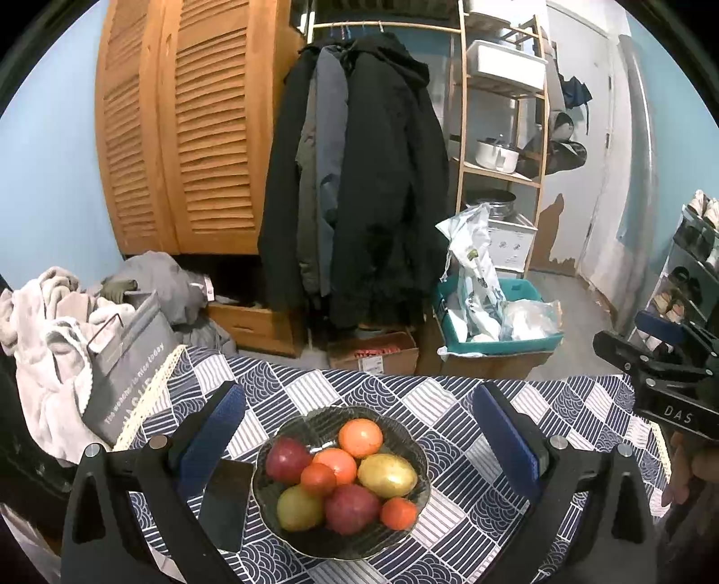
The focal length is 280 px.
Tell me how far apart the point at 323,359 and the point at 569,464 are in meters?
0.979

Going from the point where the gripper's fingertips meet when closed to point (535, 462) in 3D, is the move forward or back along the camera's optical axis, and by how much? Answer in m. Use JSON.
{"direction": "back", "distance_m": 0.074}

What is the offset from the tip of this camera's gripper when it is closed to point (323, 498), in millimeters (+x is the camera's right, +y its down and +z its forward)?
(-44, 214, 154)

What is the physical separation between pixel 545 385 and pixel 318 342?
2.587ft

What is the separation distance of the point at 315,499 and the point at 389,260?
1.913 feet

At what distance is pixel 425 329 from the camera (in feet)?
2.727

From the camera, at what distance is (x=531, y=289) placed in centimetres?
76.4

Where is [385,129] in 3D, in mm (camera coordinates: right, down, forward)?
(59, -370, 502)

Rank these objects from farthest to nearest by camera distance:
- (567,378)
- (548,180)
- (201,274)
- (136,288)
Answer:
(548,180) > (201,274) > (136,288) > (567,378)

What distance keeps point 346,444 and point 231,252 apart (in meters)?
0.647

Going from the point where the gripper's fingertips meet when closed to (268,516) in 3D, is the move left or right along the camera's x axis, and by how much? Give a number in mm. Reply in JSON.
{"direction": "left", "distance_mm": 115}

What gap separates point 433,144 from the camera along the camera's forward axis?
58.0cm

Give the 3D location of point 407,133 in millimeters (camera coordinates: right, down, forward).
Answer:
(116, -393, 547)

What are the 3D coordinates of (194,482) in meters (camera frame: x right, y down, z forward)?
(-0.052, 0.057, 0.062)

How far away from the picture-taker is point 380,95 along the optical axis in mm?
471

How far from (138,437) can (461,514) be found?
0.536 meters

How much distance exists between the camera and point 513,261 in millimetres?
806

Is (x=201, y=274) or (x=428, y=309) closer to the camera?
(x=428, y=309)

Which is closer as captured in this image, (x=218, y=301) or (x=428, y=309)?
(x=428, y=309)

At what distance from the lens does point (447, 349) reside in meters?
0.643

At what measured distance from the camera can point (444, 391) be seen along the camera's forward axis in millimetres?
452

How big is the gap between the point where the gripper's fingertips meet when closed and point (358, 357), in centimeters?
74.2

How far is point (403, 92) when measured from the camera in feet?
1.618

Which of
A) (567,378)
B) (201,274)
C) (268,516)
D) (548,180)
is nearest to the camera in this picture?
(268,516)

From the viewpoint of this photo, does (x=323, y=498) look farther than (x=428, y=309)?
No

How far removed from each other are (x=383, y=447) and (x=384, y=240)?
0.426m

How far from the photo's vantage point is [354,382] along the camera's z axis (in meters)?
0.481
